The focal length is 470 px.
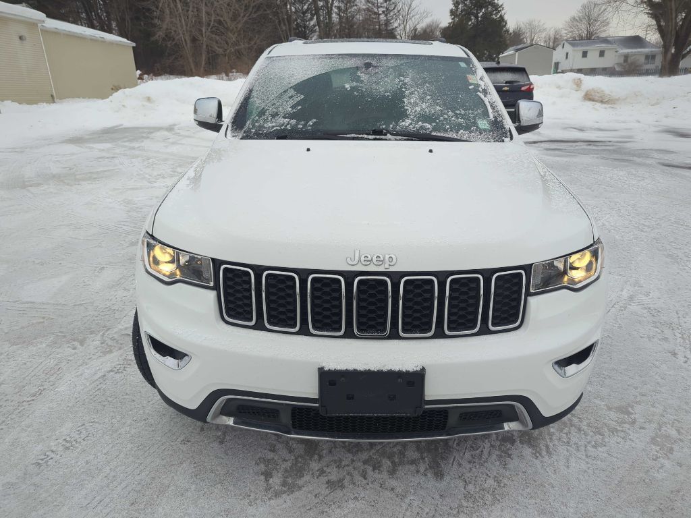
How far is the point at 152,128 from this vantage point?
490 inches

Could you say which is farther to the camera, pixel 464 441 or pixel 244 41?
pixel 244 41

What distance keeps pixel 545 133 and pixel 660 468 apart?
450 inches

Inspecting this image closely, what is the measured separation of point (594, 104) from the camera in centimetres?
1708

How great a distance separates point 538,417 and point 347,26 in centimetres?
4513

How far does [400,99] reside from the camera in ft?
9.41

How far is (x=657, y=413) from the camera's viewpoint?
7.68 feet

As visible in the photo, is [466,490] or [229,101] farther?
[229,101]

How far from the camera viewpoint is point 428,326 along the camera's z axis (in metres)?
1.69

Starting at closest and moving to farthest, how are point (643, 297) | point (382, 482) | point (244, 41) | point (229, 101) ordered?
point (382, 482) < point (643, 297) < point (229, 101) < point (244, 41)

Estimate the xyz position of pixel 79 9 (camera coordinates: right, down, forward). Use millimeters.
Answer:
(-21722, -20346, 38688)

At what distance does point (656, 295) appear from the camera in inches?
140

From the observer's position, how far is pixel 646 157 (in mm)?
8711

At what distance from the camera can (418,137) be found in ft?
8.55

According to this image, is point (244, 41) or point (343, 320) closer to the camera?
point (343, 320)

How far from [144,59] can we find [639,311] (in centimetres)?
4494

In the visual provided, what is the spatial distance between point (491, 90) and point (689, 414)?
2.13 metres

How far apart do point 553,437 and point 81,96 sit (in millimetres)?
28390

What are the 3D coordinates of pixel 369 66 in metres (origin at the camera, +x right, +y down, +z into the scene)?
(0.16, -1.27, 3.12)

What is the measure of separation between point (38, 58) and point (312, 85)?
24293 mm

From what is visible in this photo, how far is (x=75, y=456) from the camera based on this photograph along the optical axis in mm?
2092

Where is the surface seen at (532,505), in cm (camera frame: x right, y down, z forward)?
(73, 97, 186)

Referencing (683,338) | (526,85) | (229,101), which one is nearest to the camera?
(683,338)
